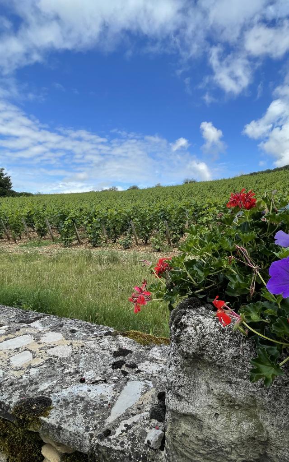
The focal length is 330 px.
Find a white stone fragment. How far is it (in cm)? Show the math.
Position in the image: (126, 399)
Edges: (107, 422), (140, 381)
Apparent size = sqrt((140 - 107)^2 + (422 - 381)^2) = 53 px
Actual size: about 13.2 cm
Depth = focal length * actual size / apparent size = 330 * 13.2 / 53 = 82.2 cm
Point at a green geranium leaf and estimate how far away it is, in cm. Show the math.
Position in the image: (265, 367)
Edges: (263, 348), (267, 387)
Apparent size = sqrt((267 - 263)^2 + (387 - 348)^2) = 39 px
Actual size: about 6.2 cm
Depth = focal length * actual size / apparent size = 330 * 6.2 / 39 = 52.5 cm
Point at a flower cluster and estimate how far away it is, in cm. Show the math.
Position in the image: (140, 296)
Edges: (134, 312), (146, 280)
Apparent size = sqrt((146 - 134)^2 + (312 - 280)^2) = 34 px
Actual size: about 7.2 cm
Depth = focal length * actual size / apparent size = 330 * 7.2 / 34 = 69.9 cm
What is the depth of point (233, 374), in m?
0.581
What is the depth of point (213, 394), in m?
0.599
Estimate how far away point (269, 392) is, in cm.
56.0
